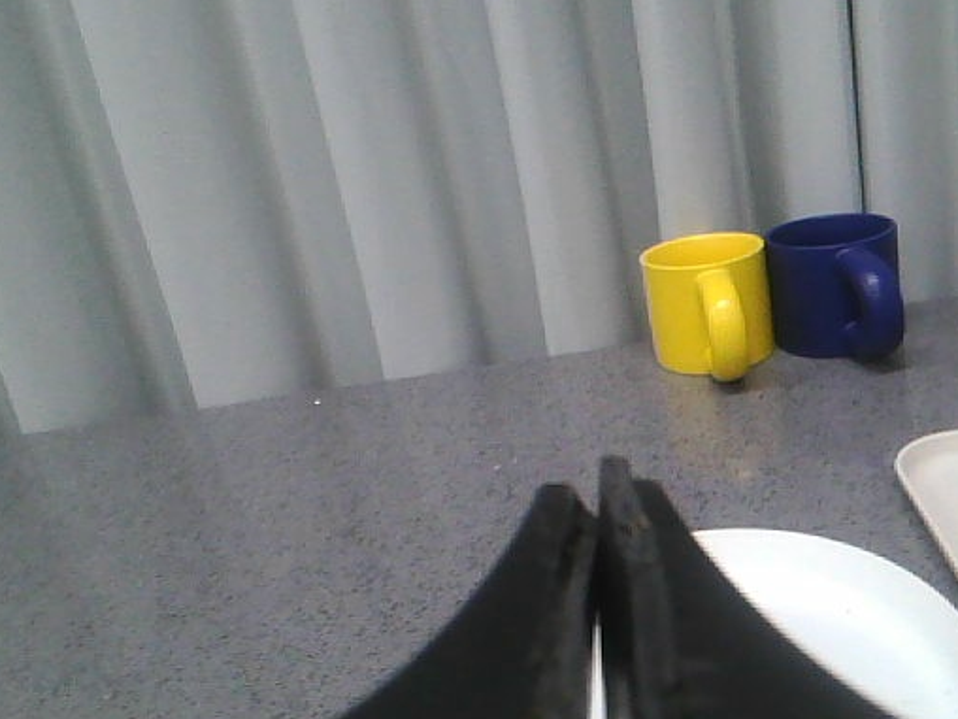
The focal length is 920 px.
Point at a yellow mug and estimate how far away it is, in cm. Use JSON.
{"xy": [708, 280], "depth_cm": 61.2}
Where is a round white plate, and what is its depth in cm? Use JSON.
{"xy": [858, 612], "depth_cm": 37.3}
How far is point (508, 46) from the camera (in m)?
0.650
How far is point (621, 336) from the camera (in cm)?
73.1
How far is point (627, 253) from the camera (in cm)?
71.3
